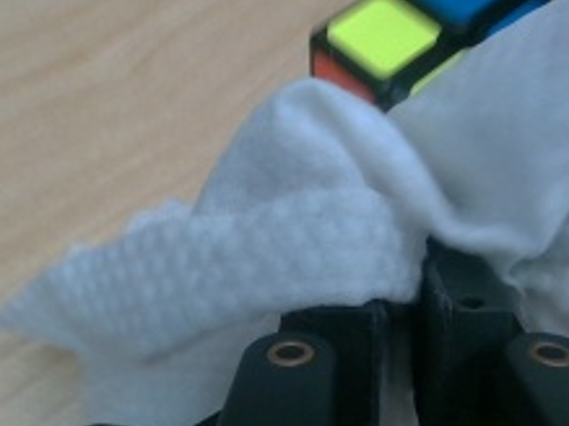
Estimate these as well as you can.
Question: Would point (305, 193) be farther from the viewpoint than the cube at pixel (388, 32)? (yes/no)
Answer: no

